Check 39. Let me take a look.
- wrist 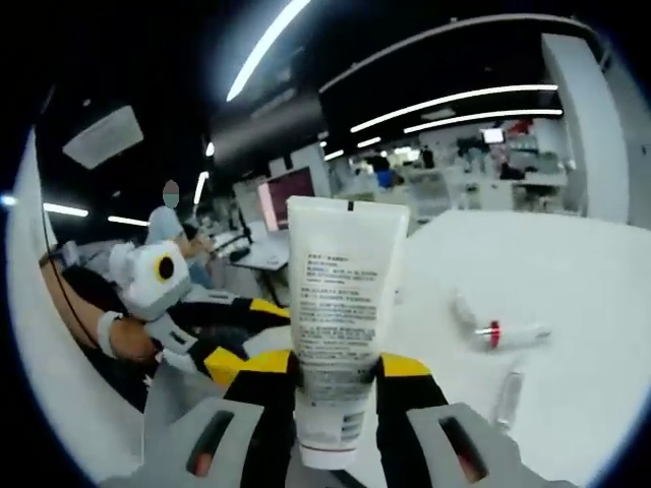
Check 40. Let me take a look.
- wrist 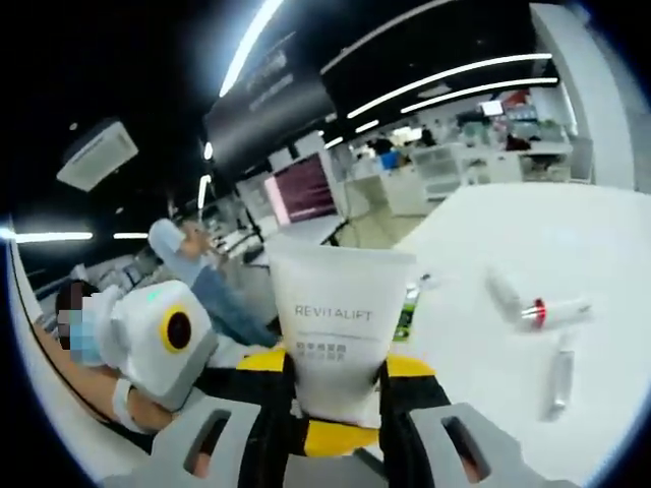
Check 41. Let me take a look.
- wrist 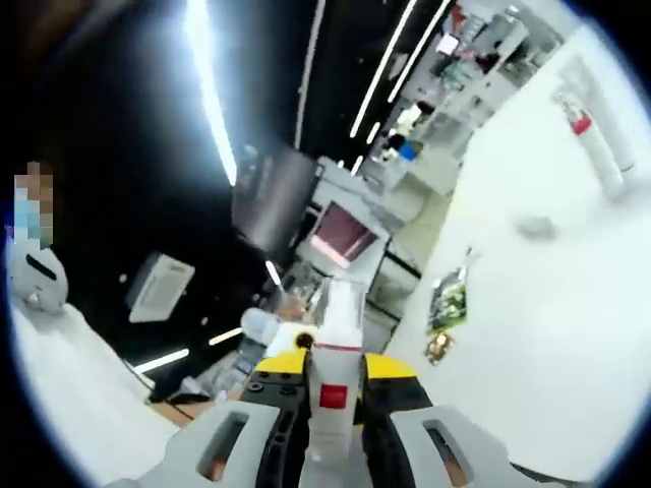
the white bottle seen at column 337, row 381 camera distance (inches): 3.8
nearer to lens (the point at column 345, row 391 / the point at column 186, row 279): point at column 345, row 391
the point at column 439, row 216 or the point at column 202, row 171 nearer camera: point at column 202, row 171
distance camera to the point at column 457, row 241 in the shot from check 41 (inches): 20.5
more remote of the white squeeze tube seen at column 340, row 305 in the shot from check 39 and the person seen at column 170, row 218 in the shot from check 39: person
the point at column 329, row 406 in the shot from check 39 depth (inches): 4.0
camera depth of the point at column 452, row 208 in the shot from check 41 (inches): 26.9
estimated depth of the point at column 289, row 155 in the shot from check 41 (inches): 23.6
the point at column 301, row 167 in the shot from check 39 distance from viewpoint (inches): 26.8
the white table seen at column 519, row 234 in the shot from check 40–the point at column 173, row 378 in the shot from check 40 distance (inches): 27.6
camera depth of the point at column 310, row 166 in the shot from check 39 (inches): 26.1
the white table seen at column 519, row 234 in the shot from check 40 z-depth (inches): 17.2
